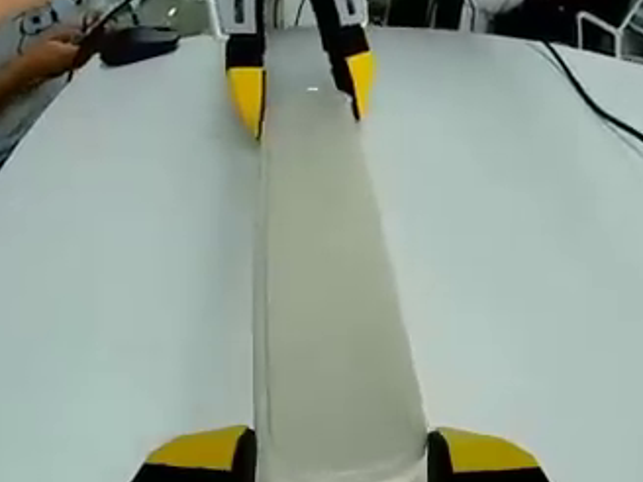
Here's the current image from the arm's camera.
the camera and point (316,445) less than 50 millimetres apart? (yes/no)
No.
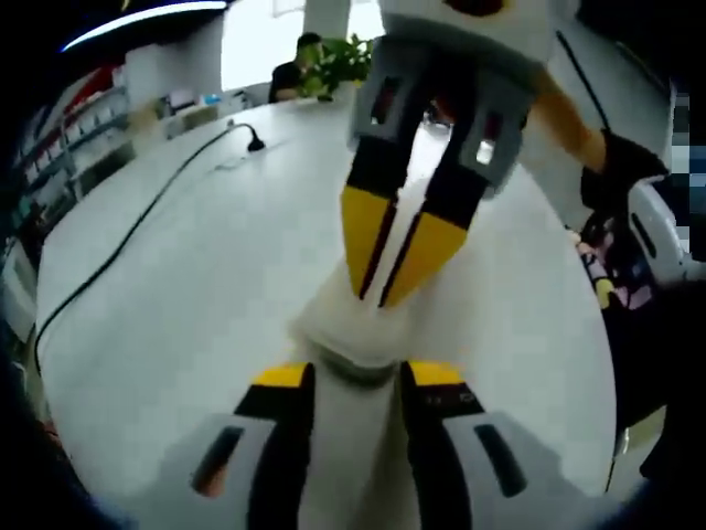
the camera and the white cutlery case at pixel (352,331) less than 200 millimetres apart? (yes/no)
Yes.
